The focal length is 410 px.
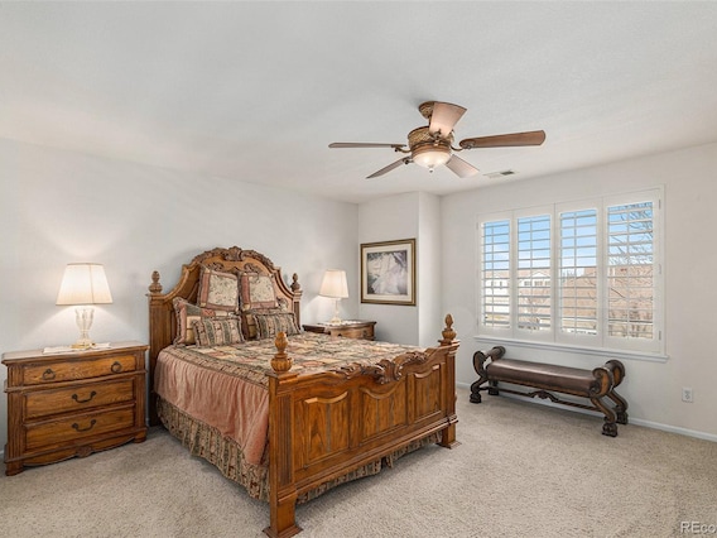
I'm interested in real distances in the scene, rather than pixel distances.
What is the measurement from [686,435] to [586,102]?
3.16 metres

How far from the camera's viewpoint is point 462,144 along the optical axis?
2563 mm

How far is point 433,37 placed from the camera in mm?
1982

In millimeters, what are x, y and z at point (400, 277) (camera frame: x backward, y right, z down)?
(-5559, 579, 112)

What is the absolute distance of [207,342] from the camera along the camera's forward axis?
390 cm

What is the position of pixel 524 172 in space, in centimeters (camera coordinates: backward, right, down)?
(-451, 185, -107)

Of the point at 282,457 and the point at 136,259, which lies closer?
the point at 282,457

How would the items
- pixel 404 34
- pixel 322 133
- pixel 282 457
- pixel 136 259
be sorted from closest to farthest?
pixel 404 34 → pixel 282 457 → pixel 322 133 → pixel 136 259

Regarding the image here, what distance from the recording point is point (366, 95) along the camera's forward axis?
259 cm

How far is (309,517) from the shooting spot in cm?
246

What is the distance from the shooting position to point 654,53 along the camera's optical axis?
2145 millimetres

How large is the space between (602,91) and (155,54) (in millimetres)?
2653

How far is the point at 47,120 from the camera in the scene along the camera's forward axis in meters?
3.01

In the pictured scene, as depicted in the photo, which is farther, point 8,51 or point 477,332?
point 477,332

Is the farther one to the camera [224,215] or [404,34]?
[224,215]

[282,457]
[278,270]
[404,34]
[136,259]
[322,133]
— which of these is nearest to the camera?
[404,34]

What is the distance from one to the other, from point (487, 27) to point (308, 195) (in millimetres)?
3868

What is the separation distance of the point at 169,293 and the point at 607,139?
14.3 ft

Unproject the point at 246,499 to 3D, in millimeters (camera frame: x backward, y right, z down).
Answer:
(-2635, -727, 1498)

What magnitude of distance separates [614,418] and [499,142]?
9.34 feet

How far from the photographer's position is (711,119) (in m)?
3.06

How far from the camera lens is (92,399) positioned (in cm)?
332

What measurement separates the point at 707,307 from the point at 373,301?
3727mm
